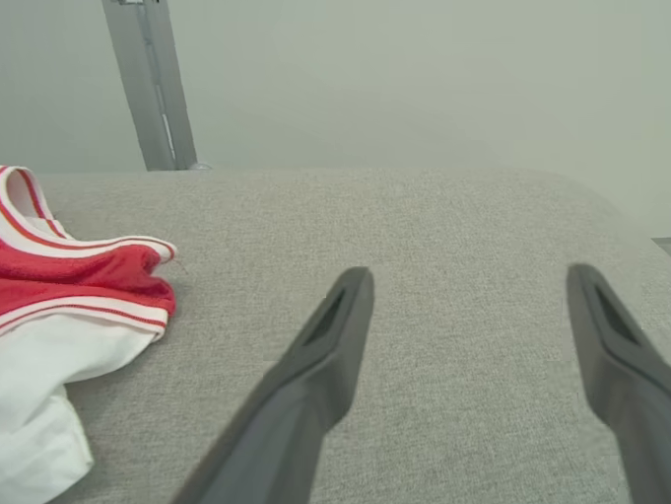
Input: The spot at pixel (x=428, y=331) and the spot at pixel (x=183, y=199): which one is nearer to the camera?
Output: spot at pixel (x=428, y=331)
Input: How far does the camera sit from the spot at pixel (x=413, y=334) (mm)?
Output: 276
Input: Please give distance of the spot at pixel (x=292, y=324) from the spot at pixel (x=183, y=199). Use mm.
Output: 187
Input: For the spot at pixel (x=221, y=79) and the spot at pixel (x=292, y=324), whose distance to the camera is larger?
Output: spot at pixel (x=221, y=79)
Input: So how far away from us is the spot at pixel (x=50, y=280) in this picture (mm)?
Output: 290
